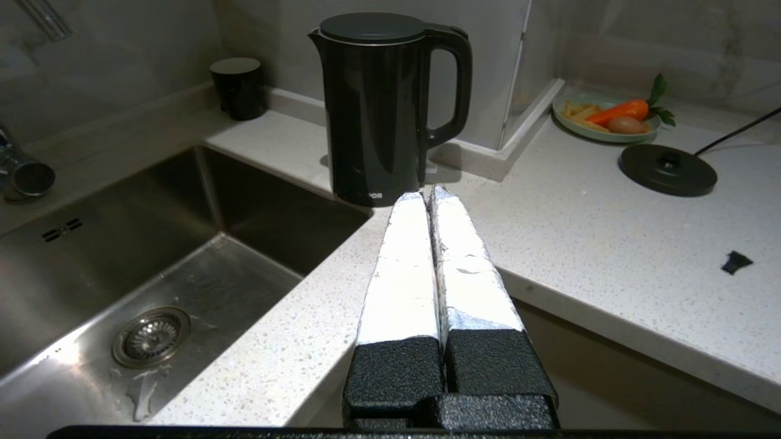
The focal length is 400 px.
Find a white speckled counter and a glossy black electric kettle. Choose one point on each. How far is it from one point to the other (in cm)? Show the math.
White speckled counter: at (585, 244), depth ~ 51.0 cm
Glossy black electric kettle: at (381, 107), depth ~ 46.2 cm
Gap in the image plane ~ 30.9 cm
Depth gap = 51.0 - 46.2 = 4.8 cm
Distance = sqrt(gap in the image plane**2 + depth gap**2) = sqrt(30.9**2 + 4.8**2) = 31.3 cm
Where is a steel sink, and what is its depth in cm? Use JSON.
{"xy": [146, 268], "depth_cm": 69.6}
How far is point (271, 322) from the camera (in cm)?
40.7
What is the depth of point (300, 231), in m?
0.672
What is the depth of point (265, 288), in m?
0.722
